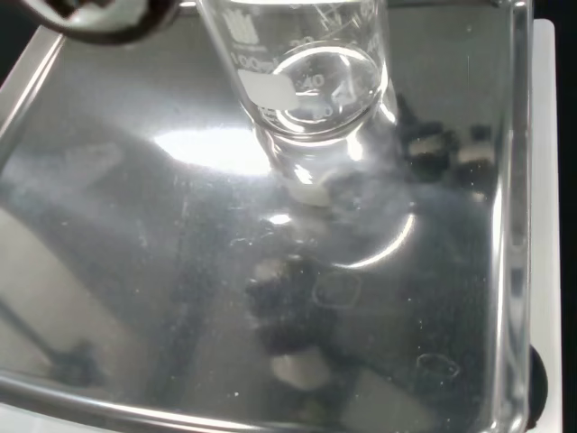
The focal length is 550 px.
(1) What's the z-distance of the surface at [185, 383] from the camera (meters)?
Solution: 0.141 m
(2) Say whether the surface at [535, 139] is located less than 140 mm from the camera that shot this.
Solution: No
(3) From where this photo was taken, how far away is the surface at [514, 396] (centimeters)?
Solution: 12.1 cm
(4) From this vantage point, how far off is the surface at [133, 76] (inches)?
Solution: 8.1 in
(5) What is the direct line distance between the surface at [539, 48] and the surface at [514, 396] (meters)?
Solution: 0.126 m
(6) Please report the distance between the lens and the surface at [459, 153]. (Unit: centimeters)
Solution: 15.6 cm
